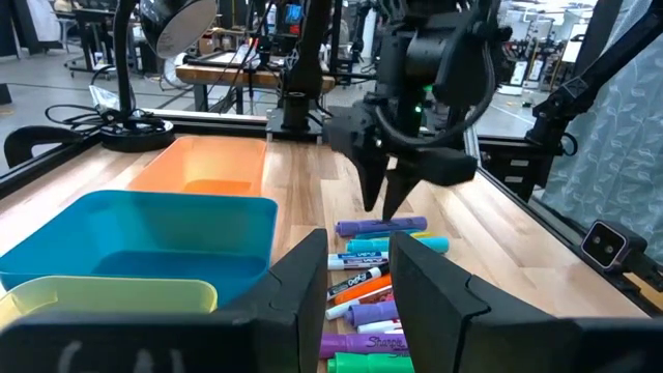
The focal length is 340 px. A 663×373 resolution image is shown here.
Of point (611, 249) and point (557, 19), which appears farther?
point (557, 19)

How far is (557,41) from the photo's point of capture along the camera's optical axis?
385.5 centimetres

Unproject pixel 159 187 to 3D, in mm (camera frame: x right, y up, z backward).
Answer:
(-230, 5, -439)

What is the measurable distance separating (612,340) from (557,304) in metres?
0.376

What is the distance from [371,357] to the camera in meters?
0.236

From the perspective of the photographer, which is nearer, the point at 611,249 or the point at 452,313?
the point at 452,313

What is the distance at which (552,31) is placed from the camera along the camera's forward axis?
3862mm

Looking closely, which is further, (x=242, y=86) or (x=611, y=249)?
(x=242, y=86)

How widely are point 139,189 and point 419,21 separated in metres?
0.353

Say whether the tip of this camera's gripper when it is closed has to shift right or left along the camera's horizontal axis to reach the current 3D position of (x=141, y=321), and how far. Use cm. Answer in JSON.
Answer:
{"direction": "left", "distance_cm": 3.0}

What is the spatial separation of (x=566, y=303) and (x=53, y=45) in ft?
21.758

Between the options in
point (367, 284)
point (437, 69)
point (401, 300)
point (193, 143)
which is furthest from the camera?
point (193, 143)

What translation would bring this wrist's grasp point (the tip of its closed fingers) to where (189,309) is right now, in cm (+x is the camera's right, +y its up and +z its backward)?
(-10.5, -5.8, -10.8)

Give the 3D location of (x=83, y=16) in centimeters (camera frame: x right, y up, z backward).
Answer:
(-330.9, 231.0, -438.3)

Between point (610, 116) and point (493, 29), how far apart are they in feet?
10.344

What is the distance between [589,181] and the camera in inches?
112.56

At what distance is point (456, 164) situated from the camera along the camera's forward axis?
0.990 ft

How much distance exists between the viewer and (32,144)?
54.3 centimetres

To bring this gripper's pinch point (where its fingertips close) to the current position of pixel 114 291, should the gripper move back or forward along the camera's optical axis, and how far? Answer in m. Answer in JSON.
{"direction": "forward", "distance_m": 0.107}

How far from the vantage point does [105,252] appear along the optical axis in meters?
0.348

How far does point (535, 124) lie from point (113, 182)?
0.943 meters

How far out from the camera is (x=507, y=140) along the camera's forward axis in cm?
86.7

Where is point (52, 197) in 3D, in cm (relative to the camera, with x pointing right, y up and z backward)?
(-37.1, -0.8, -43.7)

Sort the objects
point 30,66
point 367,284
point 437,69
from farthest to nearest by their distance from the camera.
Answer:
point 30,66 > point 367,284 > point 437,69

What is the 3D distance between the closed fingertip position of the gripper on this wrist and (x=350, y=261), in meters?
0.248

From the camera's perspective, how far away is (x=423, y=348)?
0.079 meters

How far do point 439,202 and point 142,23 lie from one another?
561 mm
